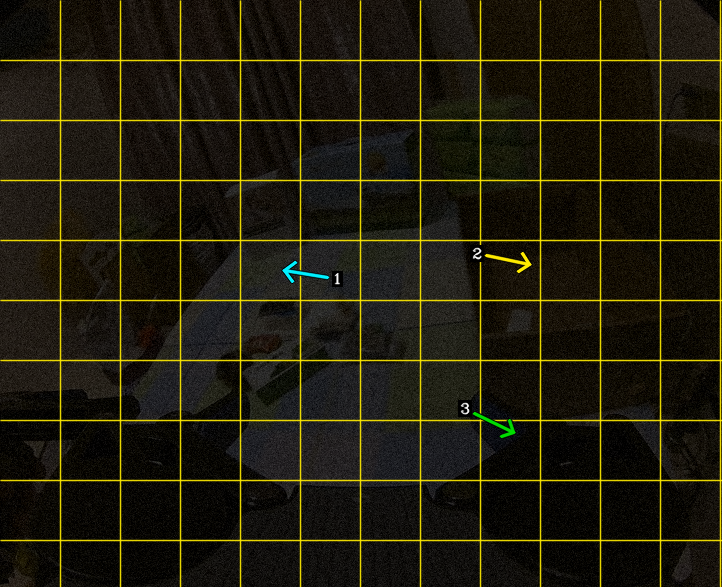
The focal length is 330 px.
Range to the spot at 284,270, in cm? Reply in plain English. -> From the lens, the spot at 284,270 is about 72.9 cm away.
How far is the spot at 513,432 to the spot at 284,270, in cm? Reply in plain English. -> The distance separating the spot at 513,432 and the spot at 284,270 is roughly 68.3 cm.
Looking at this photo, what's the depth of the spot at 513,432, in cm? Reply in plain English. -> The spot at 513,432 appears at a camera distance of 9.3 cm.
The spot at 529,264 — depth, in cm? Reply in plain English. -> The spot at 529,264 has a depth from the camera of 51.5 cm.
